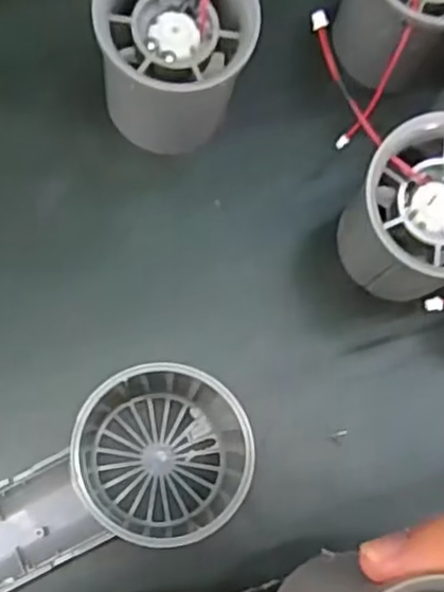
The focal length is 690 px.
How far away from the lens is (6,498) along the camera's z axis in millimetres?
224

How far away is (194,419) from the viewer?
10.32 inches

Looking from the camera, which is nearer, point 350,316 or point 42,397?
point 42,397

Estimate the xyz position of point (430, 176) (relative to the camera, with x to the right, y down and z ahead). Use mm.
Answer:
(74, -41, 260)

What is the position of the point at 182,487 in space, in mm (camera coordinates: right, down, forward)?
(-15, 73, 255)

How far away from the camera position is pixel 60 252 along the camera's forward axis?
28.1 centimetres

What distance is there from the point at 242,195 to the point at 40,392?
0.116 meters

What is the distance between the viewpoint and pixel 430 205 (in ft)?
0.838

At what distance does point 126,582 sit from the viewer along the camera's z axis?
0.849ft

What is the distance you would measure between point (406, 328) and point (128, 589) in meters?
0.157

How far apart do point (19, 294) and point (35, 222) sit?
0.100 feet

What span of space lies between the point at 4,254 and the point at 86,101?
73 millimetres

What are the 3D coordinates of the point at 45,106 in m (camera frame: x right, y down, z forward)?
(-0.074, -0.077, 0.295)

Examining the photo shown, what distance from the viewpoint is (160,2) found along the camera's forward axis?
0.859ft

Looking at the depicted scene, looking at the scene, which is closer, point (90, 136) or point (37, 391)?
point (37, 391)

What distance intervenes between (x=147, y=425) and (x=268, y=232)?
9.5 cm

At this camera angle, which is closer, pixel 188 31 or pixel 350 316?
pixel 188 31

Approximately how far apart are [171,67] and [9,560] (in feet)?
0.601

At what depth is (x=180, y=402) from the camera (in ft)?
0.867

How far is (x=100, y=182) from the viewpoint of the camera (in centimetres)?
29.0

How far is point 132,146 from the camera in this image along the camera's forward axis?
294 mm
